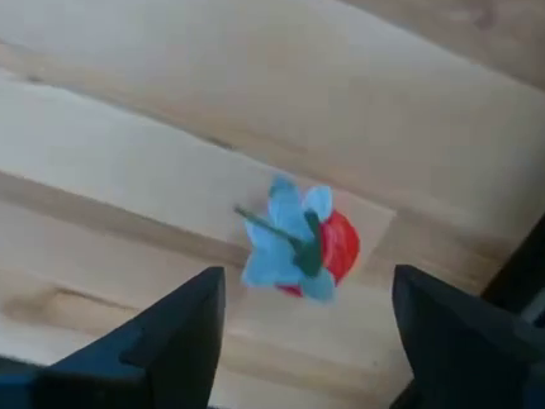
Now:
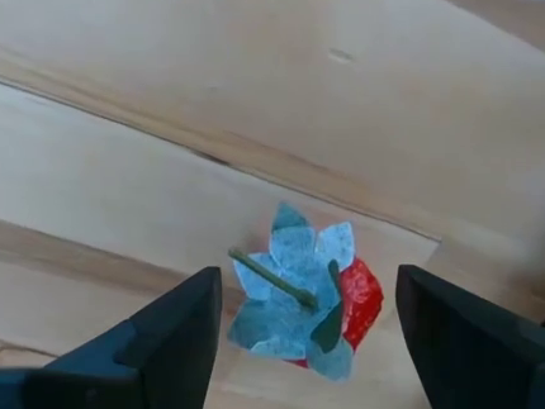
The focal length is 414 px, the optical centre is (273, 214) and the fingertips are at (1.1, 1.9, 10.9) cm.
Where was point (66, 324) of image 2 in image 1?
[106, 272]
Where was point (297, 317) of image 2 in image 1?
[290, 255]
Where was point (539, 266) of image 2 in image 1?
[483, 231]
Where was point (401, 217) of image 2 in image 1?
[367, 191]
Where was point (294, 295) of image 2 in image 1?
[288, 239]
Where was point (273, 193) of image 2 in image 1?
[266, 169]
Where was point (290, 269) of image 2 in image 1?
[284, 222]
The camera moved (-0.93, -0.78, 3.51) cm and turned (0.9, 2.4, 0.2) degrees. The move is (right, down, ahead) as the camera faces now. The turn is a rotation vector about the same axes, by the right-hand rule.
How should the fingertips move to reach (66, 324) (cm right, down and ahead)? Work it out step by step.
Same point in image 1: (106, 272)
Lens distortion: small
With the camera's turn undone = (106, 272) rotated by (-0.9, -2.4, -0.2) degrees = (85, 280)
Disparity in y = 280 − 324 = -44 px
Pixels from centre = 280 − 214 = 66 px
Depth = (focal length × move down − pixels from centre × move ahead) / disparity = (414 × (-0.78) − 66 × 3.51) / (-44) = (-322.92 − 231.66) / (-44) = -554.58 / (-44) = 12.6 cm
Right of the camera = (x − centre x) × depth / focal length = (66 − 273) × 12.6 / 414 = -6.3 cm
Down from the camera = (y − centre y) × depth / focal length = (324 − 214) × 12.6 / 414 = 3.3 cm
From the fingertips = (right, down, depth) − fingertips = (-6.3, 3.3, 12.6) − (1.1, 1.9, 10.9) = (-7.4, 1.4, 1.7) cm
Between the fingers? no
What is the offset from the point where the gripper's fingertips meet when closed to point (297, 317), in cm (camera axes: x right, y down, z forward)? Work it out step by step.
Same point in image 1: (290, 255)
Lens distortion: small
With the camera's turn undone = (290, 255) rotated by (-0.9, -2.4, -0.2) degrees = (273, 262)
Disparity in y = 262 − 317 = -55 px
Pixels from centre = 262 − 214 = 48 px
Depth = (focal length × move down − pixels from centre × move ahead) / disparity = (414 × (-0.78) − 48 × 3.51) / (-55) = (-322.92 − 168.48) / (-55) = -491.4 / (-55) = 8.9 cm
Right of the camera = (x − centre x) × depth / focal length = (297 − 273) × 8.9 / 414 = 0.5 cm
Down from the camera = (y − centre y) × depth / focal length = (317 − 214) × 8.9 / 414 = 2.2 cm
From the fingertips = (right, down, depth) − fingertips = (0.5, 2.2, 8.9) − (1.1, 1.9, 10.9) = (-0.6, 0.3, -2.0) cm
Between the fingers? yes
